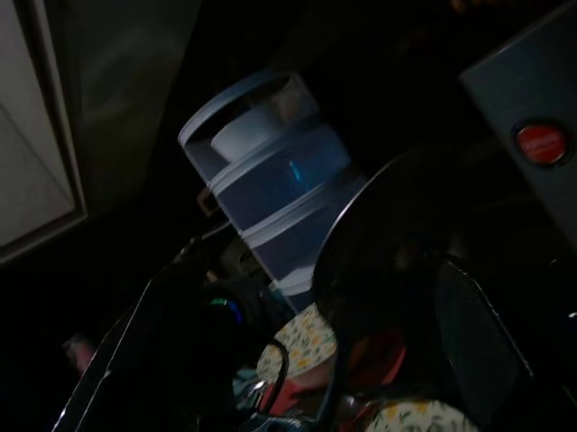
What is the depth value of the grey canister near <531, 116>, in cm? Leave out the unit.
28.3

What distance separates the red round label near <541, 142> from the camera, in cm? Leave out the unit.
28.6

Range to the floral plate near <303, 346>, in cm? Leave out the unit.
40.6

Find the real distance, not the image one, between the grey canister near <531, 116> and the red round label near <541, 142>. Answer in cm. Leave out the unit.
2.3

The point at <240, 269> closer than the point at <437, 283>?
no

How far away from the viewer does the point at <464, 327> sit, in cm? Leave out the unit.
8.2

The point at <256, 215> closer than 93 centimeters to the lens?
yes

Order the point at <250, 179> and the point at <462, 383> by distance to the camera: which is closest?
point at <462, 383>

